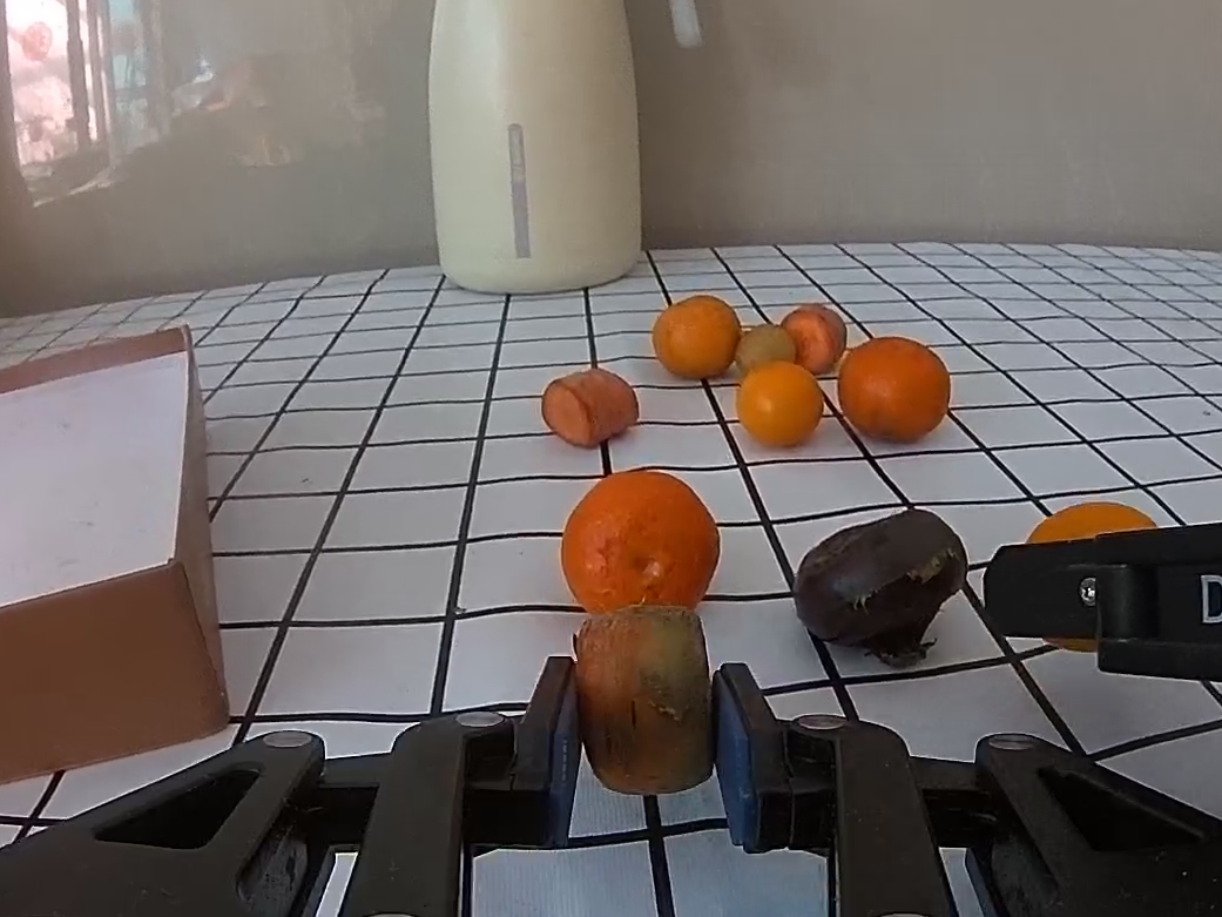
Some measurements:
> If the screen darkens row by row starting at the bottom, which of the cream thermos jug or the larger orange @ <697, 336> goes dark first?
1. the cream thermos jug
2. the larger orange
2. the larger orange
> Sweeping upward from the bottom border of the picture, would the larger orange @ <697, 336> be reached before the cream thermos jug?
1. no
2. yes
2. yes
